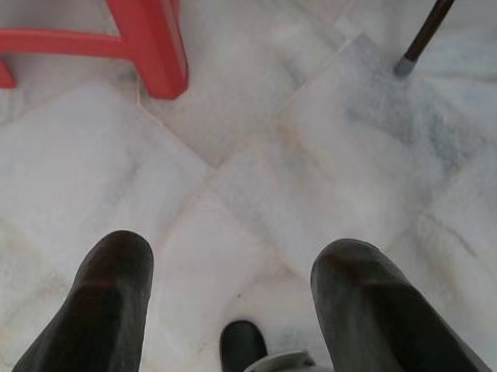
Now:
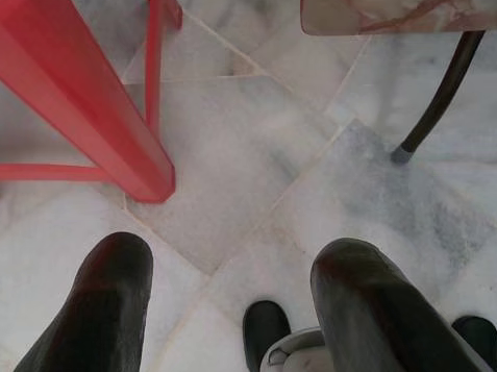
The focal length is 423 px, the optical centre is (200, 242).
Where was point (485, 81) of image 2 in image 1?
[484, 7]
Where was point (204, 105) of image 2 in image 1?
[220, 13]
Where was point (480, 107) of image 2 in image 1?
[479, 30]
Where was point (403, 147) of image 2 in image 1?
[404, 57]
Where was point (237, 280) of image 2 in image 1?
[241, 174]
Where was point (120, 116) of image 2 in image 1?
out of view
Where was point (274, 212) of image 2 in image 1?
[280, 113]
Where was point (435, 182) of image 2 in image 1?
[432, 96]
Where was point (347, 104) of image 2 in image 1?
[355, 20]
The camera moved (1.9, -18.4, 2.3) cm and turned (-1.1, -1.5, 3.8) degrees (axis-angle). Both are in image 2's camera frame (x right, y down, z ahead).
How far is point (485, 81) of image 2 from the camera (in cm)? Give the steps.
In image 1: (484, 7)
Lens distortion: too large to triangulate
Estimated depth ≈ 64.3 cm
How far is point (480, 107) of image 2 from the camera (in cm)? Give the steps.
In image 1: (479, 30)
Lens distortion: too large to triangulate
Estimated depth ≈ 64.0 cm
